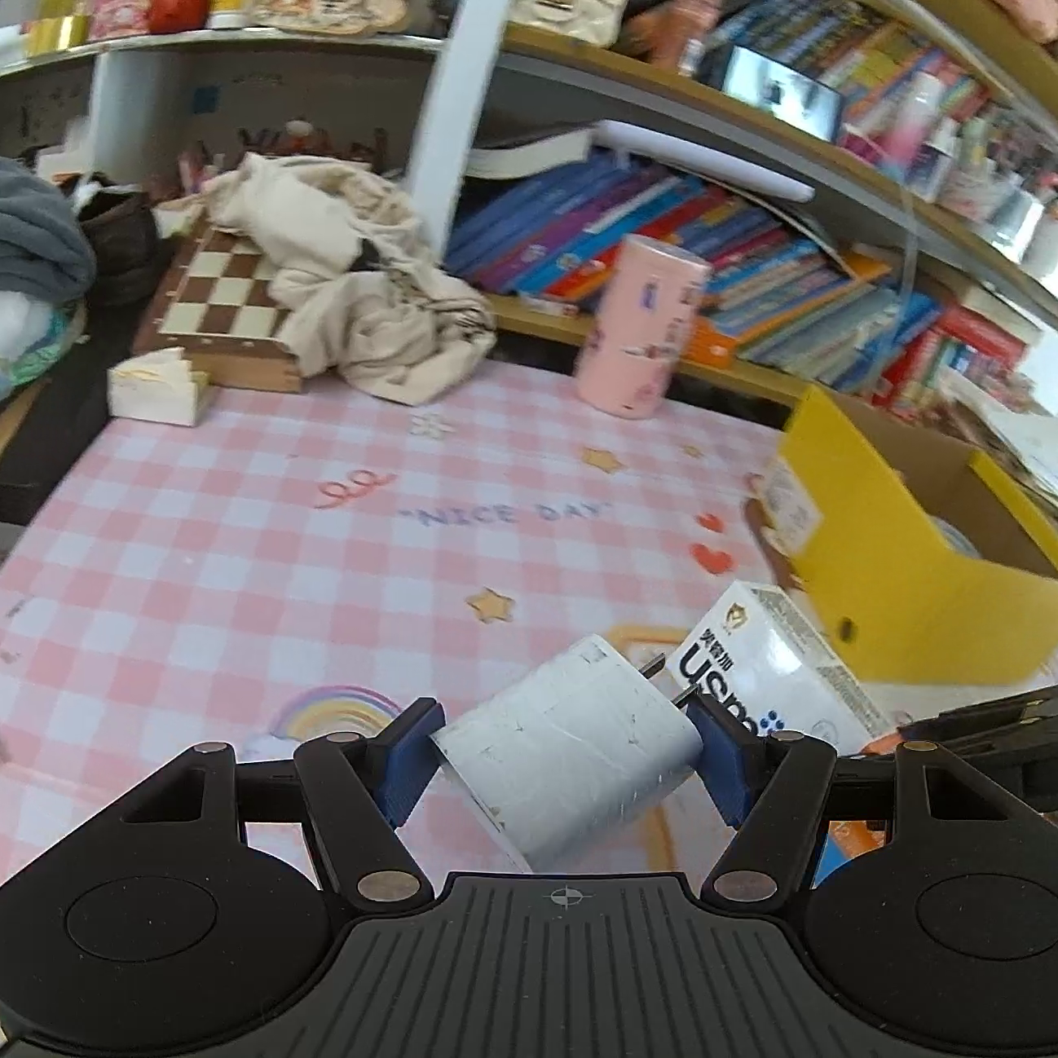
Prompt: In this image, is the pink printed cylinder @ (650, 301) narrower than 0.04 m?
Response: no

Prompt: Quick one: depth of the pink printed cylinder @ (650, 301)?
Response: 49 cm from the camera.

